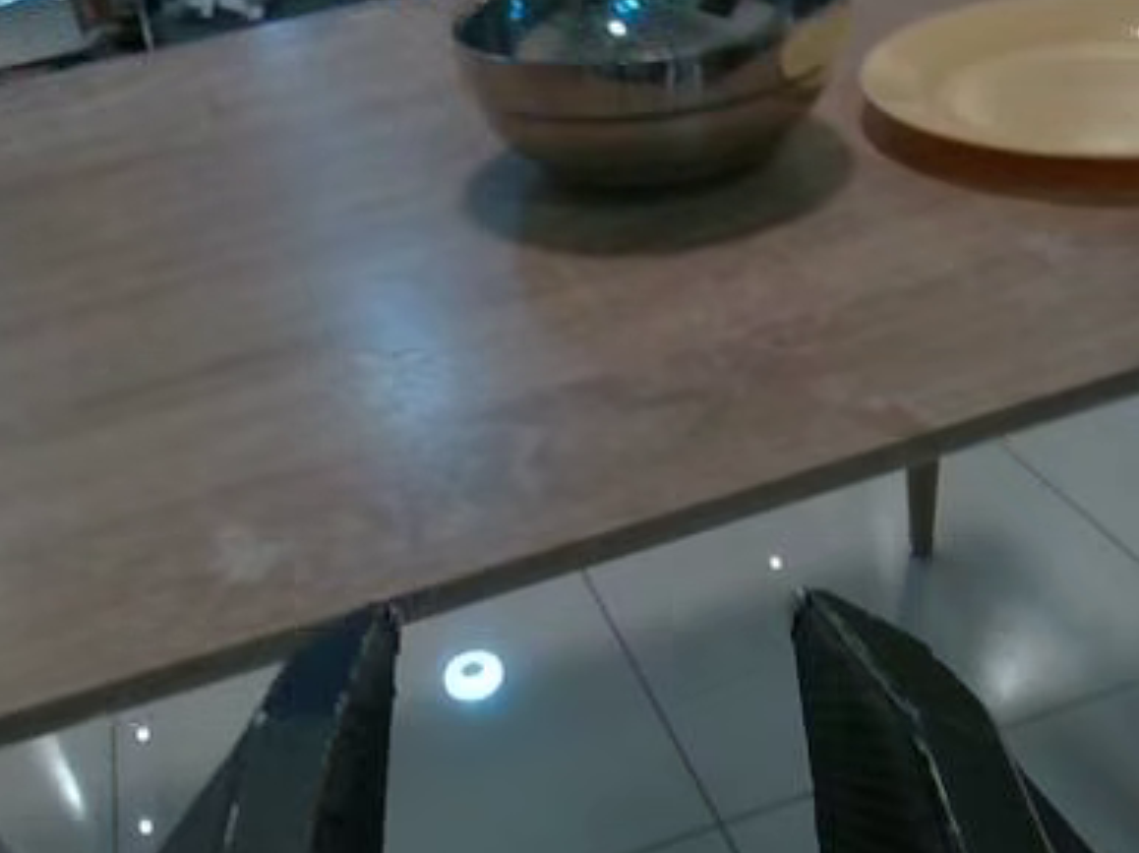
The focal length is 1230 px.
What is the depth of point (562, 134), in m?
0.454
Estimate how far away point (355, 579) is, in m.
0.304
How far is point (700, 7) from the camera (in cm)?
51.4
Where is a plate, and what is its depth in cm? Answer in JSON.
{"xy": [1025, 60], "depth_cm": 51.1}
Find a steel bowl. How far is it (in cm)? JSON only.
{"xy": [638, 63], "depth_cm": 42.5}
